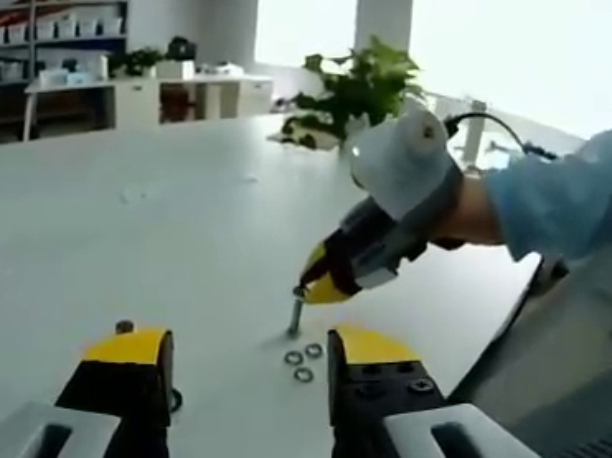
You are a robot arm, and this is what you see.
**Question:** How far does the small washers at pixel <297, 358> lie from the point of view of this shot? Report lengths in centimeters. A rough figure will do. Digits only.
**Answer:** 35

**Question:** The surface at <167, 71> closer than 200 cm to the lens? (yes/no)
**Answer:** no

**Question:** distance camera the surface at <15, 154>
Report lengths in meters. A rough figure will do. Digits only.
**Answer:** 0.72

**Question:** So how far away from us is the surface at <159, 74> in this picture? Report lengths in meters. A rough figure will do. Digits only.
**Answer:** 2.88

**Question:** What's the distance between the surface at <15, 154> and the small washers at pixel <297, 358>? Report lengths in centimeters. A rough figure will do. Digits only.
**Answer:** 95

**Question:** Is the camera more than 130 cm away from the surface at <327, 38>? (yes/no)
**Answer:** yes

